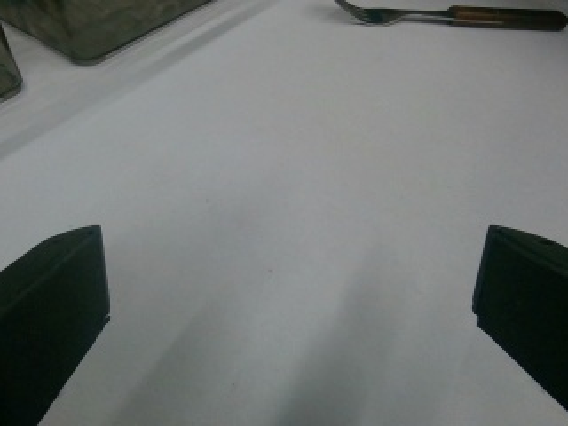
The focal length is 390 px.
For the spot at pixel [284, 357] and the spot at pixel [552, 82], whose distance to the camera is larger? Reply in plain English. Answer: The spot at pixel [552, 82], it's more distant.
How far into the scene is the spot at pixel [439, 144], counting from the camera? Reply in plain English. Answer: 21 cm, roughly.
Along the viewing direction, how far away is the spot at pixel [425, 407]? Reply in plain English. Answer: Depth: 13 cm.
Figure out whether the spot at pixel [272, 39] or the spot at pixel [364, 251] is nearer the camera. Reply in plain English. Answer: The closer one is the spot at pixel [364, 251].
